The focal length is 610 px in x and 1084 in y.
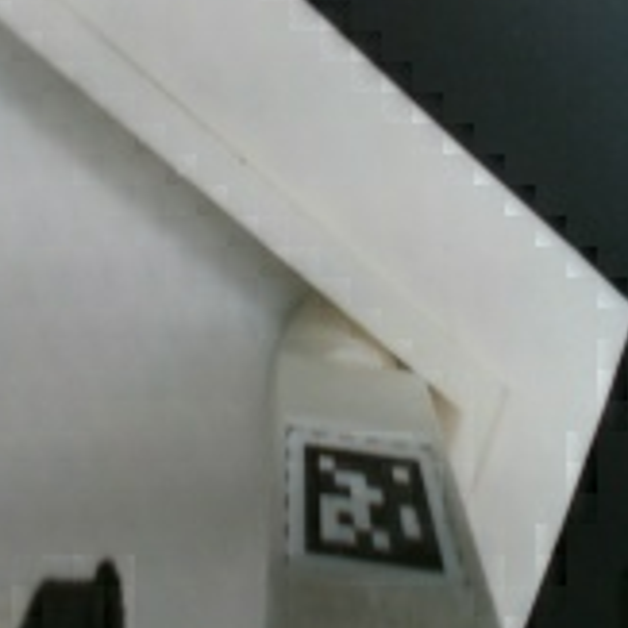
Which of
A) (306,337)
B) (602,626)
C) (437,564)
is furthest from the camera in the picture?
(602,626)

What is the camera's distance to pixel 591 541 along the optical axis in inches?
6.63

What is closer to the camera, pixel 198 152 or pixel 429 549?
pixel 429 549

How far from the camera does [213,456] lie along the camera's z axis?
158mm

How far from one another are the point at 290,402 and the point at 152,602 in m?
0.073

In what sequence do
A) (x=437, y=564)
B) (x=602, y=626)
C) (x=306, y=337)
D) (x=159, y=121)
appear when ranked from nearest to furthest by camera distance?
(x=437, y=564), (x=159, y=121), (x=306, y=337), (x=602, y=626)

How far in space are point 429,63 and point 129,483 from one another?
0.096 meters

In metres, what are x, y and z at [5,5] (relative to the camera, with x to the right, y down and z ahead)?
(-0.056, -0.032, 0.112)

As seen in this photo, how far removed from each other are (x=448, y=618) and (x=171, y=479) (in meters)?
0.096

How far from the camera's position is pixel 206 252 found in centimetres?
14.9

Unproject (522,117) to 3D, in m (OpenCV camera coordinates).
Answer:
(0.051, -0.027, 0.148)

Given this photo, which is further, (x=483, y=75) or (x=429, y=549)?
(x=483, y=75)

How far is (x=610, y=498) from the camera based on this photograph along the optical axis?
6.56 inches

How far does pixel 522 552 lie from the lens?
13.5 cm

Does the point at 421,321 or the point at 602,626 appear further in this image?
the point at 602,626

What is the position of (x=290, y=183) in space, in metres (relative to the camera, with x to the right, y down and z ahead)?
(-0.005, -0.015, 0.120)

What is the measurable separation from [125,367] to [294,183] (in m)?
0.059

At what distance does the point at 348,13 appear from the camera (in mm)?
142

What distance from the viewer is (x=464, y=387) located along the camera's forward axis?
128 millimetres

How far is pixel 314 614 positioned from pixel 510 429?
0.069 m

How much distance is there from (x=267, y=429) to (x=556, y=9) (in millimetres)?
91

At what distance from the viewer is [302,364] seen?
0.406 feet

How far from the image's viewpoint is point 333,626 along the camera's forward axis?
76 millimetres
